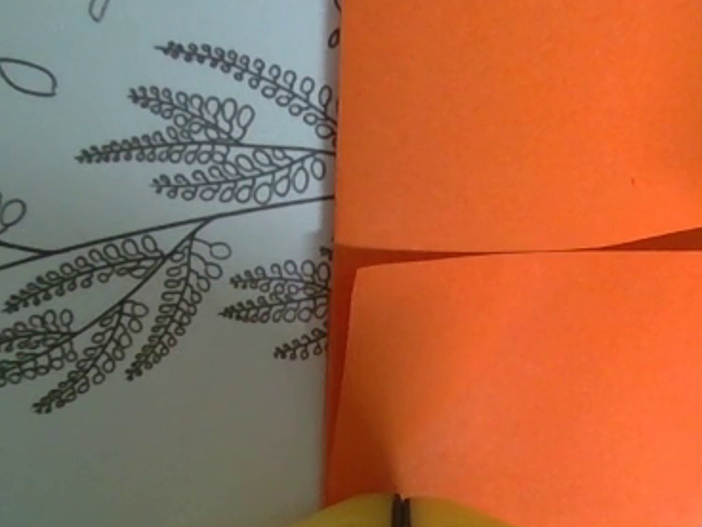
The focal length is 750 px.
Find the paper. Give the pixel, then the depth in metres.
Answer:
[609, 147], 0.097 metres

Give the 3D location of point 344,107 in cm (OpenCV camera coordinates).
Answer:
(-0.1, -1.8, 8.5)

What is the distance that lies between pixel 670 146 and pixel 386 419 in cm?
5.5

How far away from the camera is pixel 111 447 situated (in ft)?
0.266

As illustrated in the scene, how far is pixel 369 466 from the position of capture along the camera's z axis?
9.2cm

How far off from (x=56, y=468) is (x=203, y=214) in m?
0.031

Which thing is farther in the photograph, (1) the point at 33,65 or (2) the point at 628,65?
(2) the point at 628,65

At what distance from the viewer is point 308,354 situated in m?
0.088

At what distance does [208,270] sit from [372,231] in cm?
1.9

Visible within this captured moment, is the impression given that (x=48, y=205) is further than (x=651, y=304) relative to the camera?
No

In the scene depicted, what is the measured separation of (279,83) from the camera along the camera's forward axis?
0.269 feet

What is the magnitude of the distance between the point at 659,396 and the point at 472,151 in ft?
0.160

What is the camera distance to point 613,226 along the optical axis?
100mm

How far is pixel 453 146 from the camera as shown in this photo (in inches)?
3.50

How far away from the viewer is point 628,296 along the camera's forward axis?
0.336 ft

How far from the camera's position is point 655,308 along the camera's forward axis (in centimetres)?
10.5

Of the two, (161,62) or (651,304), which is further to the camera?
(651,304)

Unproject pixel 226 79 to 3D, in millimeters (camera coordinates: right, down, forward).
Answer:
(-13, -20, 80)
